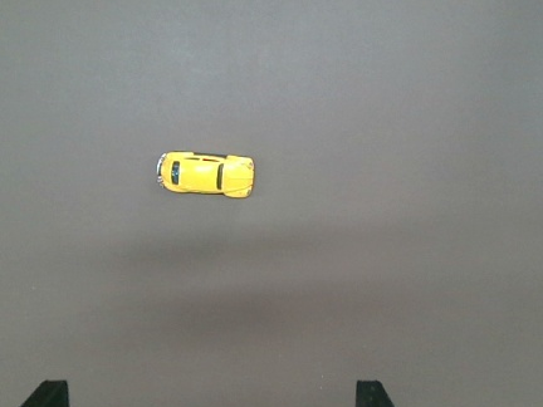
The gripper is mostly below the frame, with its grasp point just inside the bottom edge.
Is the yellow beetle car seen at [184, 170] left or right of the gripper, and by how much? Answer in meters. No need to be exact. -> left 0.06 meters
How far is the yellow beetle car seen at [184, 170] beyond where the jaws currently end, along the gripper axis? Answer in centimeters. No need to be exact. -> around 39 centimeters
